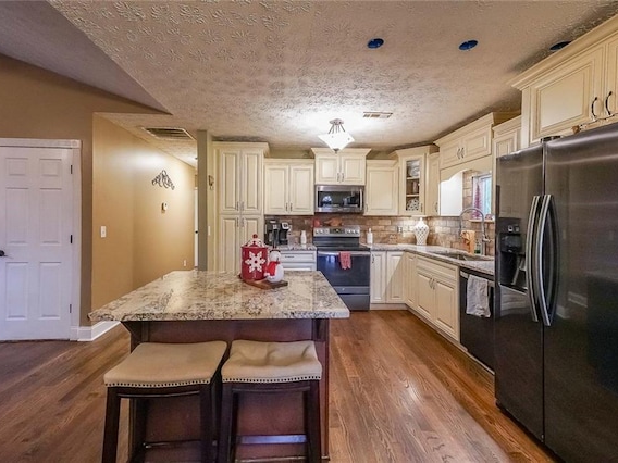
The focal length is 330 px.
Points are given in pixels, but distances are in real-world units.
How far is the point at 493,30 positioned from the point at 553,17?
29 cm

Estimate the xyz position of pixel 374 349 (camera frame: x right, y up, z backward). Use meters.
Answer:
(0.64, -1.16, -3.23)

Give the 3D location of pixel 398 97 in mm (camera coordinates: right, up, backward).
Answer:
(817, 1227, -3001)

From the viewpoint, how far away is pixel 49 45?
2.73 meters

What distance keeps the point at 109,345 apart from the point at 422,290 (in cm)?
351

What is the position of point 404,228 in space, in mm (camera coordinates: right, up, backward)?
(1498, 44, -5190)

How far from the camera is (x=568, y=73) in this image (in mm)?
2016

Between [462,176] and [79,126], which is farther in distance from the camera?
[462,176]

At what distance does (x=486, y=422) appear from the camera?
6.86ft

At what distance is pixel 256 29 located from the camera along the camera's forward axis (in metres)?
1.95

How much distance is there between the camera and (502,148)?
3.07 meters

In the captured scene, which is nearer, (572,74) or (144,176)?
(572,74)

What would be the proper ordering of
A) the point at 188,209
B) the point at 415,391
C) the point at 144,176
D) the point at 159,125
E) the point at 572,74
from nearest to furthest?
1. the point at 572,74
2. the point at 415,391
3. the point at 159,125
4. the point at 144,176
5. the point at 188,209

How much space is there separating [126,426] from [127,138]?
3.32 metres

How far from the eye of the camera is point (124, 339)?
11.2 ft

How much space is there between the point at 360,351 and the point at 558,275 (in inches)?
75.9

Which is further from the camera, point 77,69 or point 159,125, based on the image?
point 159,125

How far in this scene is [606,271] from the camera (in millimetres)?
1442

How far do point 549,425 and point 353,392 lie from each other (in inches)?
45.8

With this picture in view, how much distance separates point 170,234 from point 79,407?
3.71 metres

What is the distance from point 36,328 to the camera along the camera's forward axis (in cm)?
330

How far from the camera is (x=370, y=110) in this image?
334 centimetres

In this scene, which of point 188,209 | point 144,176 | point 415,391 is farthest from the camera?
point 188,209
